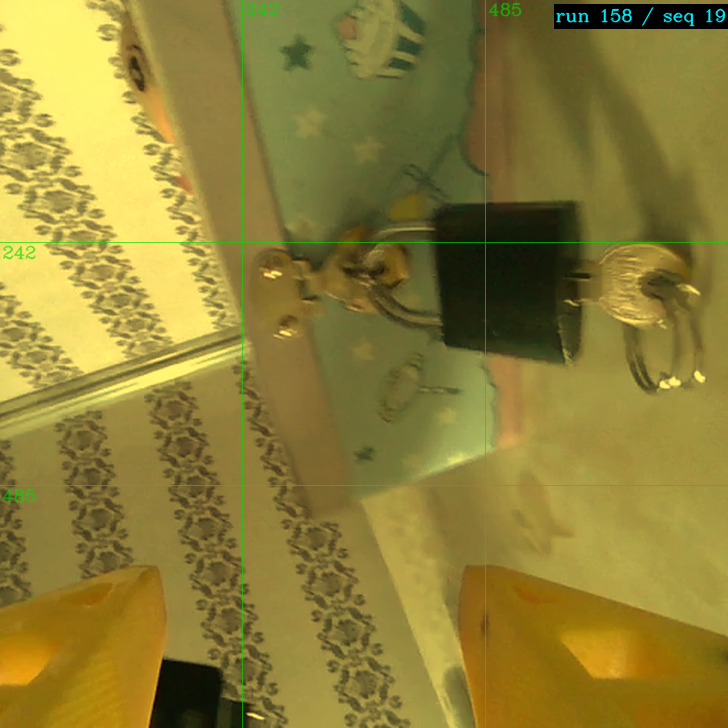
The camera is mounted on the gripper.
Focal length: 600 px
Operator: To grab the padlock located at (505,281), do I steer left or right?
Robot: right
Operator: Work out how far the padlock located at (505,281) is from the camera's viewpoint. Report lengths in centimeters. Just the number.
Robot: 11.6
